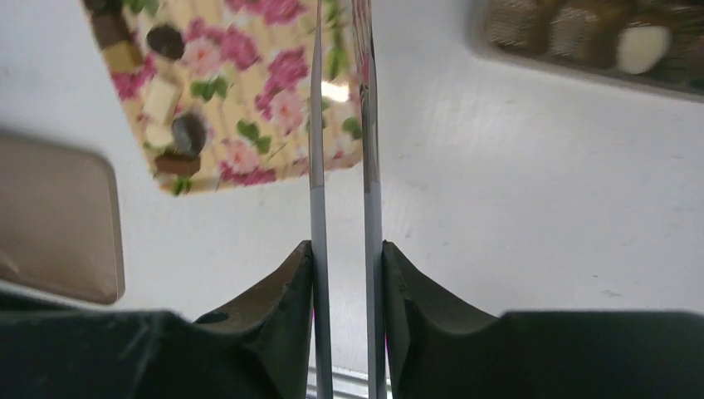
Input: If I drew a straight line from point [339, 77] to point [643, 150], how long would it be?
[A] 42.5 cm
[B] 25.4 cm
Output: B
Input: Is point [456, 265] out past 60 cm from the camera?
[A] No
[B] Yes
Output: A
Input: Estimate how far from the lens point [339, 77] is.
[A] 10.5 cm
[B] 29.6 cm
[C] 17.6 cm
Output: B
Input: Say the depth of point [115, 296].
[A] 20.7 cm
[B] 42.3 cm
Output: B
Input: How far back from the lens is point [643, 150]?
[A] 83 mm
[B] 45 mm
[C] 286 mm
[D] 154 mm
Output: C
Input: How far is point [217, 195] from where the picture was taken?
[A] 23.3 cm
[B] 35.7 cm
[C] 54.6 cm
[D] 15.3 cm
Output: B
